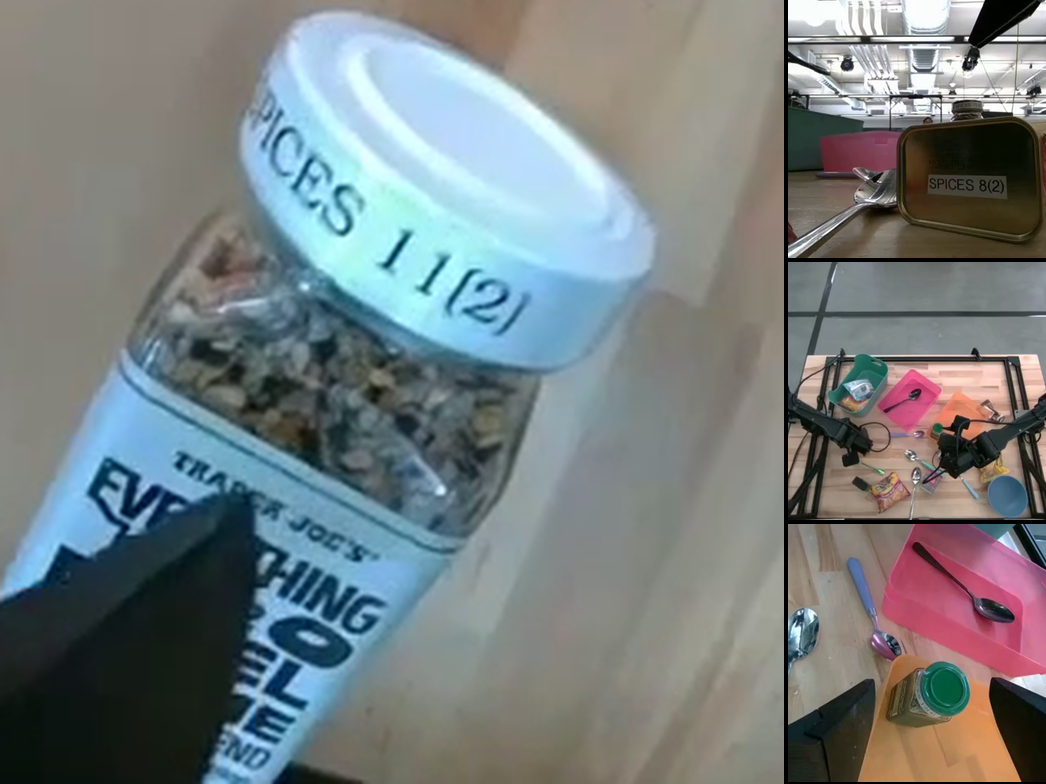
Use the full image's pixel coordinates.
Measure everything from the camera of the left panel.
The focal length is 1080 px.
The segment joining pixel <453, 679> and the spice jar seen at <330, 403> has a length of 8.4 centimetres.
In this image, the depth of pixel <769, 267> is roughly 13.7 centimetres.
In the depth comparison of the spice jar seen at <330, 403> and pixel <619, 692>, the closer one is the spice jar seen at <330, 403>.
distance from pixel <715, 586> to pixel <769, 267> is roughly 5.6 centimetres
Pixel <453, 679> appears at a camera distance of 18.7 centimetres.
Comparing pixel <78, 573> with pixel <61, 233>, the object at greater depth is pixel <61, 233>.
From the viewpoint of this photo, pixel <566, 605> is 17.4 centimetres away.
